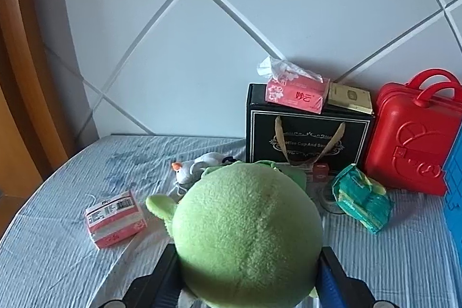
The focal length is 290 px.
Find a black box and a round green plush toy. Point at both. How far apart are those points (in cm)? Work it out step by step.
Black box: pixel (309, 132), depth: about 63.2 cm
Round green plush toy: pixel (245, 231), depth: about 10.0 cm
Gap in the image plane: about 18.1 cm
Depth gap = 63.2 - 10.0 = 53.2 cm
Straight-line distance = sqrt(gap in the image plane^2 + depth gap^2) = sqrt(18.1^2 + 53.2^2) = 56.2 cm
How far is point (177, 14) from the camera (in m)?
0.602
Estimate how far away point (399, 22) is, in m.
0.561
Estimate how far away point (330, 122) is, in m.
0.607
